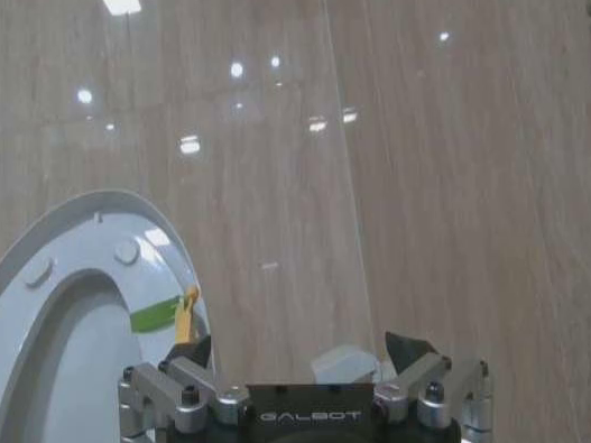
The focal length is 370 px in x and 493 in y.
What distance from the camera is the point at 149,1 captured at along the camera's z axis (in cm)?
88.9

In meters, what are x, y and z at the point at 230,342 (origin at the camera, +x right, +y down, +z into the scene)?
(-0.142, 0.201, 0.796)

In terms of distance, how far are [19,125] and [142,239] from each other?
21.47 inches

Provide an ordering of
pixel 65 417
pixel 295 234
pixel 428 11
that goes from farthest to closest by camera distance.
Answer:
pixel 295 234, pixel 65 417, pixel 428 11

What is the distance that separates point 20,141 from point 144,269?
0.557 m

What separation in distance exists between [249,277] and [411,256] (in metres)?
0.380

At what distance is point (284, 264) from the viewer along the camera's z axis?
82.5 cm

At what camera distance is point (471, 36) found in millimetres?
366

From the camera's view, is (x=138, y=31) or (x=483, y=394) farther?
(x=138, y=31)

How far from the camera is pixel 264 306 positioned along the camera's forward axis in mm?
811

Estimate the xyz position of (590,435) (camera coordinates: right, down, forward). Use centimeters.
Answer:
(22.0, 12.0, 27.3)

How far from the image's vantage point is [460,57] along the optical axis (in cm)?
38.8

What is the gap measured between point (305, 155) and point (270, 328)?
1.010 feet

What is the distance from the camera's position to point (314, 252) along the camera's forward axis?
32.72 inches

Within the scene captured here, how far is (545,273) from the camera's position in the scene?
0.299 meters

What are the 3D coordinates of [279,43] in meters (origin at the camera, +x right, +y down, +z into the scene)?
(-0.037, -0.323, 0.893)

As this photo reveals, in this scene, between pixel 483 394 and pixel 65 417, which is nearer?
pixel 483 394

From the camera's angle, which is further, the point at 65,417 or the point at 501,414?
the point at 65,417

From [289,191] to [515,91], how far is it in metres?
0.569

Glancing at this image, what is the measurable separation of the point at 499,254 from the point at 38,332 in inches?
22.99

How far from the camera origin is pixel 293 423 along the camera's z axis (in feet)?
0.408

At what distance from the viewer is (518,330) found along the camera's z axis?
1.114 ft

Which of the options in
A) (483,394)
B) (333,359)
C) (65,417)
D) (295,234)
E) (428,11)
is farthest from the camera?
(295,234)
